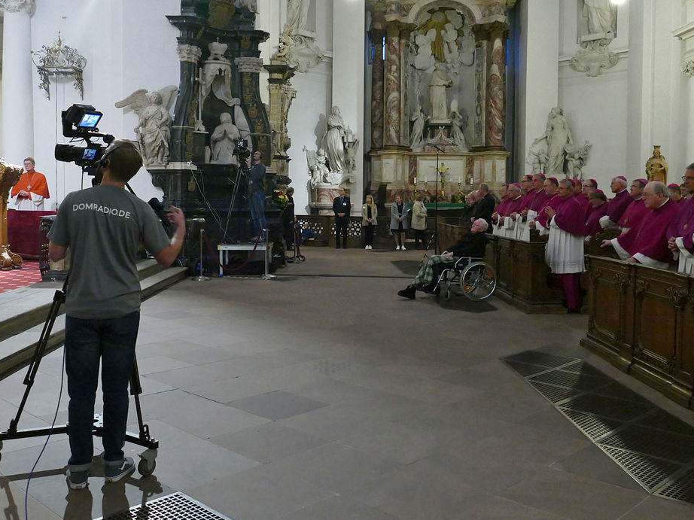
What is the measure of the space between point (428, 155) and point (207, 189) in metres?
11.6

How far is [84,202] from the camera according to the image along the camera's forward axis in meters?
3.39

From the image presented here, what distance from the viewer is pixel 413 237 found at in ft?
70.5

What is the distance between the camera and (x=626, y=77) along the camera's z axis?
71.3 ft

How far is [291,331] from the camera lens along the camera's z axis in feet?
25.6

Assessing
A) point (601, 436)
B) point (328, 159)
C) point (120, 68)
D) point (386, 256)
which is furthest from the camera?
point (328, 159)

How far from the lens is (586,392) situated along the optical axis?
5.65 metres

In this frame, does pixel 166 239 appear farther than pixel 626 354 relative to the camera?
No

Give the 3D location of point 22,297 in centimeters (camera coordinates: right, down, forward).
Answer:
(-356, 41, 753)

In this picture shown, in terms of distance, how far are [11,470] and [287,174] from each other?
55.5ft

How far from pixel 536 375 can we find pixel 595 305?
55.7 inches

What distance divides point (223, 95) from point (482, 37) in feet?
41.7

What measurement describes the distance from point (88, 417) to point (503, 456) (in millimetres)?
2345

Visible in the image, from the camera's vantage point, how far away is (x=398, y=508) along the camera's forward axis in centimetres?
343

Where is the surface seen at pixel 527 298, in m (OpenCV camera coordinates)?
(2.45, 0.52, 9.55)

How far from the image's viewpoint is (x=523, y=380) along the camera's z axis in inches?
234

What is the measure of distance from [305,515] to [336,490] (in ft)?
1.08

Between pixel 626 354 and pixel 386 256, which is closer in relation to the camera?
pixel 626 354

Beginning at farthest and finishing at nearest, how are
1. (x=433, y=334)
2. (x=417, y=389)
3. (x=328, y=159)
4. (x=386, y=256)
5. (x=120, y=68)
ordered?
(x=328, y=159) > (x=386, y=256) > (x=120, y=68) > (x=433, y=334) > (x=417, y=389)

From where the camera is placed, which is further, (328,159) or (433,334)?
(328,159)

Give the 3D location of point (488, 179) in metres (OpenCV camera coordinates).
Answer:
(4.71, -2.69, 23.16)

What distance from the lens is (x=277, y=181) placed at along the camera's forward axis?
15630mm

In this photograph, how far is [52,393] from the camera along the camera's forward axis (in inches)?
205
